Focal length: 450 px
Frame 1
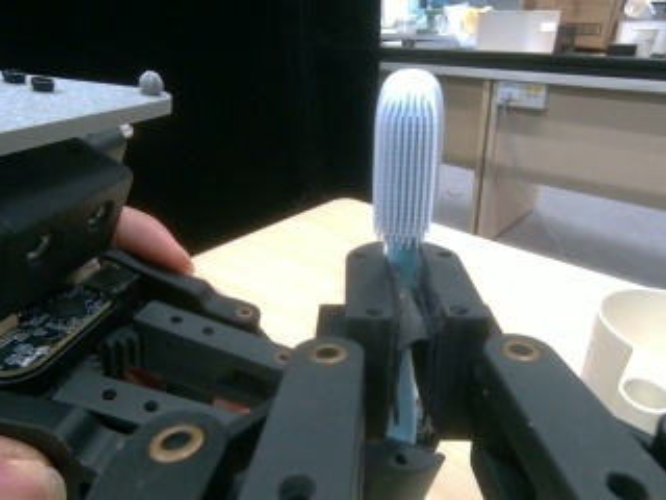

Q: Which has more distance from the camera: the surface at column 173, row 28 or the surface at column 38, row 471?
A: surface at column 173, row 28
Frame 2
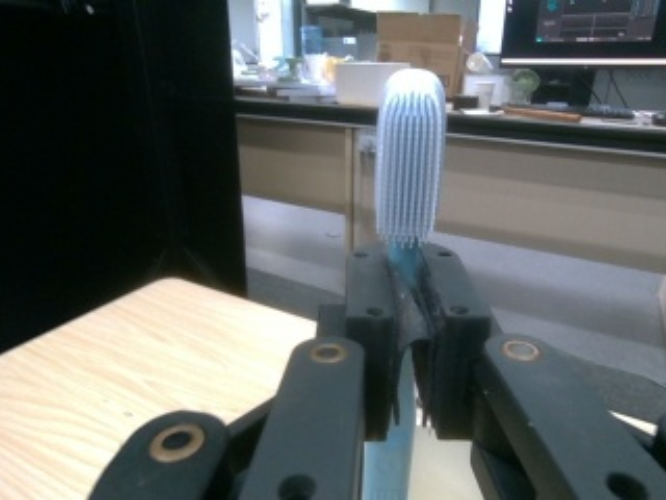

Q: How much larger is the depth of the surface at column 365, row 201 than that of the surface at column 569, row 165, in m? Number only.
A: 0.371
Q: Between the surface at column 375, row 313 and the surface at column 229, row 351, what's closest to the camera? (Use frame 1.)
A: surface at column 375, row 313
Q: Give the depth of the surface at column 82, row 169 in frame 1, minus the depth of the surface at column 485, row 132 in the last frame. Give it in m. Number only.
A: -0.835
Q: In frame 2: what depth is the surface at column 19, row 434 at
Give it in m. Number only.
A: 0.381
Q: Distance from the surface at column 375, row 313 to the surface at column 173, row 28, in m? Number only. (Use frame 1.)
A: 1.271
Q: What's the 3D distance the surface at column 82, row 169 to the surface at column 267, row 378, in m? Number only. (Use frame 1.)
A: 0.073
